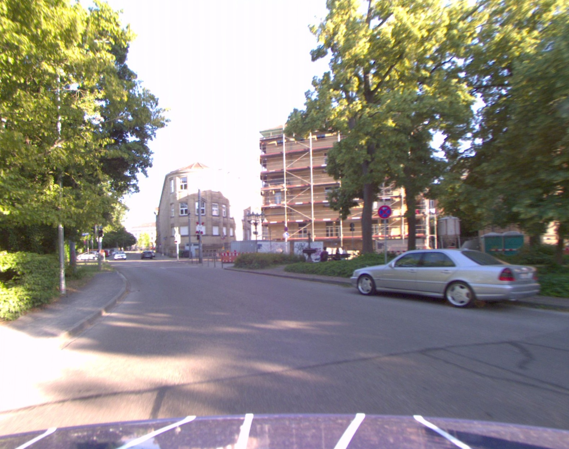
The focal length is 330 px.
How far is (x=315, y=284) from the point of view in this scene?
1466cm

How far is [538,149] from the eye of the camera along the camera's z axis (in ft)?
34.0

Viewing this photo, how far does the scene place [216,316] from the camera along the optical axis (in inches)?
302

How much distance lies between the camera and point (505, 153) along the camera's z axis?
11601mm

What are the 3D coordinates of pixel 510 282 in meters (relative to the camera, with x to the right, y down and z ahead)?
(4.68, 1.25, 7.42)

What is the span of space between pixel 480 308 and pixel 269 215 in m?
32.2

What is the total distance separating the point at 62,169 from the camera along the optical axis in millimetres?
8506

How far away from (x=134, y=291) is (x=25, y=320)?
635cm

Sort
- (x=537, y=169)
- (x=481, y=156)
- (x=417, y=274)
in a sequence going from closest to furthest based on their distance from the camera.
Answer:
(x=417, y=274) < (x=537, y=169) < (x=481, y=156)

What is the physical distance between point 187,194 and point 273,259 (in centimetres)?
3938

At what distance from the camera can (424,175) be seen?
1617 cm

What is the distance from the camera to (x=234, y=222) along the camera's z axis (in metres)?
67.5

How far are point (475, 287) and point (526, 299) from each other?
96 centimetres

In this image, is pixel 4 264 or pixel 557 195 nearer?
pixel 4 264

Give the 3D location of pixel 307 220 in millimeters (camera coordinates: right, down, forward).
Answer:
(2287, -356, 37843)

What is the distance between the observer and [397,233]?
36.9 metres

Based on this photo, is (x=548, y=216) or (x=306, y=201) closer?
(x=548, y=216)

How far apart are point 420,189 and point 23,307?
607 inches

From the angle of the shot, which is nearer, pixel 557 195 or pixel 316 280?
pixel 557 195

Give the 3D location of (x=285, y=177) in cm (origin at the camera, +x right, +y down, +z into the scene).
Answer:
(-27, -555, 4033)

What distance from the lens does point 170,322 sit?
23.7 ft

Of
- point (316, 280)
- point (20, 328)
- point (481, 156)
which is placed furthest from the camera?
point (481, 156)

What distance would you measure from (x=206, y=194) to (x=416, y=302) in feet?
175
